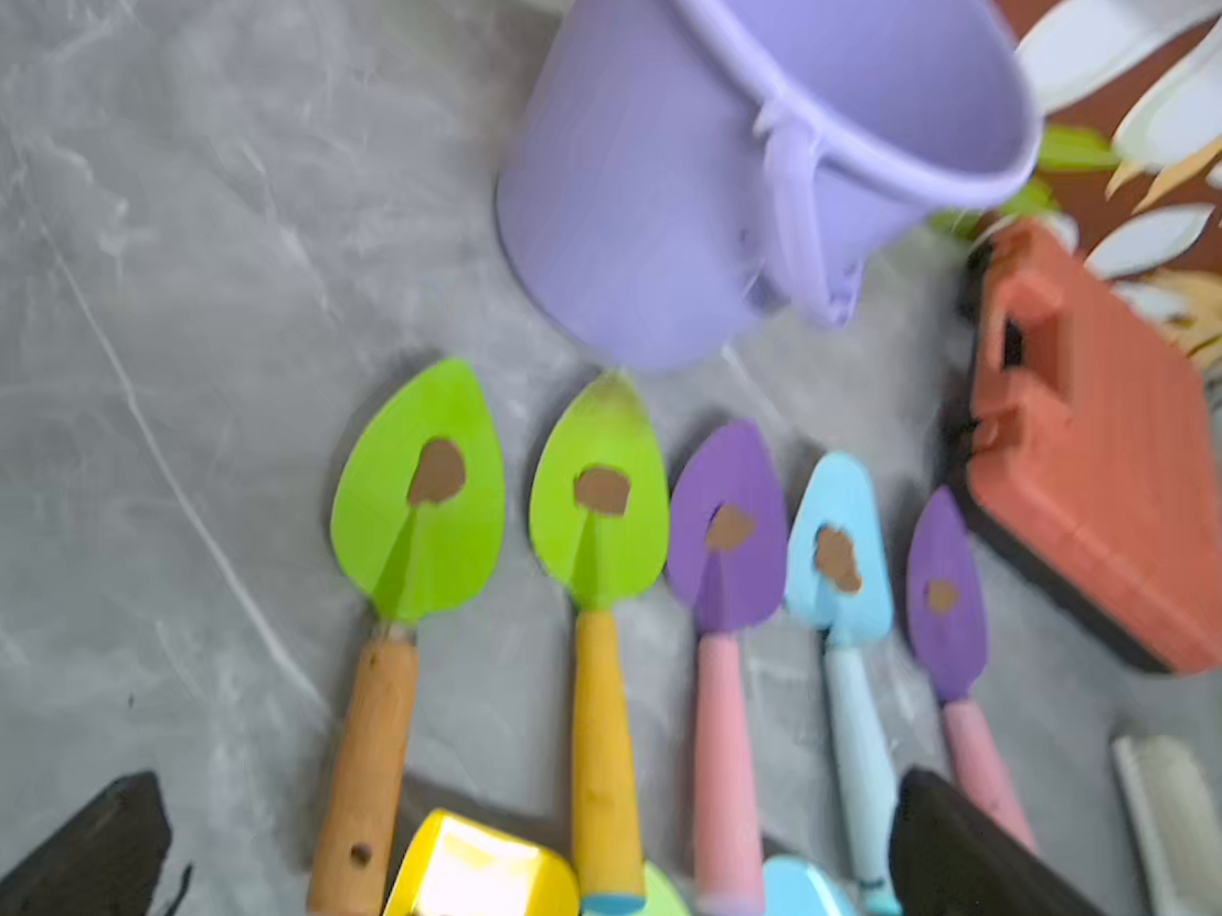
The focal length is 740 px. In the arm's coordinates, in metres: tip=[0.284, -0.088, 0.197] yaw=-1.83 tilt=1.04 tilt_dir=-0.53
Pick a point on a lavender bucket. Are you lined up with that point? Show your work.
Lavender bucket: at (763, 89)
Spot straight below the gripper: (282, 837)
Gap right in the image ~ 0.091 m
Gap up in the image ~ 0.191 m
Image right, in the arm's axes = (cos(yaw), sin(yaw)) = (cos(-1.83), sin(-1.83)) = (-0.256, -0.967)
Image up, in the arm's axes = (-sin(yaw), cos(yaw)) = (0.967, -0.256)
Move = gap right * image right + gap up * image up = 0.091 * (-0.256, -0.967) + 0.191 * (0.967, -0.256) = (0.161, -0.137) m
New position = tip + move = (0.284, -0.088) + (0.161, -0.137) = (0.445, -0.225) m
Distance to move = sqrt(0.161**2 + (-0.137)**2) = 0.211 m
Lined up (within 0.02 m)? 0.211 >= 0.02, so no
